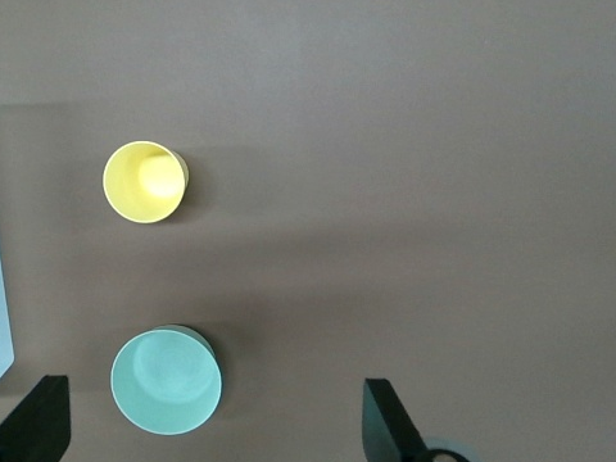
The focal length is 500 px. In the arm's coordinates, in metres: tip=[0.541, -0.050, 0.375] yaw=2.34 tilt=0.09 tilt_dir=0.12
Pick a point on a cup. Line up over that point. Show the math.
Cup: at (144, 182)
Spot straight below the gripper: (260, 197)
Offset right in the picture ≈ -0.124 m
Offset up in the picture ≈ 0.020 m
Picture right, in the arm's axes = (cos(yaw), sin(yaw)) = (cos(2.34), sin(2.34)) = (-0.696, 0.718)
Picture up, in the arm's axes = (-sin(yaw), cos(yaw)) = (-0.718, -0.696)
Move = offset right · picture right + offset up · picture up = -0.124 · (-0.696, 0.718) + 0.020 · (-0.718, -0.696) = (0.072, -0.103) m
Target = tip + move = (0.541, -0.050) + (0.072, -0.103) = (0.613, -0.153) m
Distance to move = √(0.072² + (-0.103)²) = 0.126 m
Lined up before moving (within 0.02 m)? 0.126 ≥ 0.02, so no
